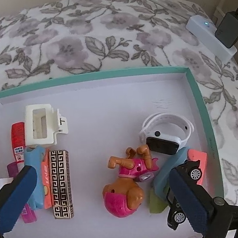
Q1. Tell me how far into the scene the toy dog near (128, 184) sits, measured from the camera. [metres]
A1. Looks like 0.146 m.

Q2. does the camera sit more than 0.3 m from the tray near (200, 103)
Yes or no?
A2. no

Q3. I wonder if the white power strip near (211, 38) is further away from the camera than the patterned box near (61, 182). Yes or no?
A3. yes

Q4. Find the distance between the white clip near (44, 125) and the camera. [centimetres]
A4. 16.7 cm from the camera.

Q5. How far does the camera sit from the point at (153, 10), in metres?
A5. Roughly 0.296 m.

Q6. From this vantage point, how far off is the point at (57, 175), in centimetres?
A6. Depth: 15.6 cm.

